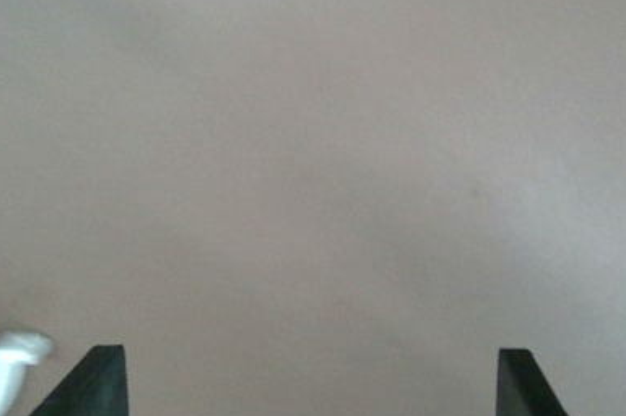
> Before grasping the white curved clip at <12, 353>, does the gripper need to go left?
Yep.
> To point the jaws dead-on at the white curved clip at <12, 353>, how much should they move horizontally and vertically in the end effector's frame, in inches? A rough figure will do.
The sideways and vertical offset from the gripper's axis to the white curved clip at <12, 353> is 8 in to the left and 4 in down.
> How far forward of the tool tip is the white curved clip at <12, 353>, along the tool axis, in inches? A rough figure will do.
Only counting the approach direction, the white curved clip at <12, 353> is forward of the fingertip plane by 9 in.
